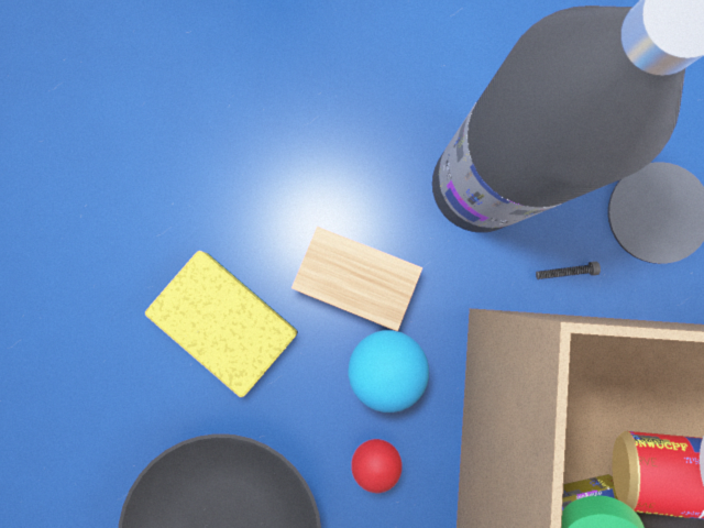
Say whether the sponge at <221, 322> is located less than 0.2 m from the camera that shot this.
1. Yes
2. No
2.
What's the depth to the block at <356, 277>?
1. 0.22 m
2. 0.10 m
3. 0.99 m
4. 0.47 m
4.
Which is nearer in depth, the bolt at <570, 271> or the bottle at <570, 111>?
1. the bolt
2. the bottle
2.
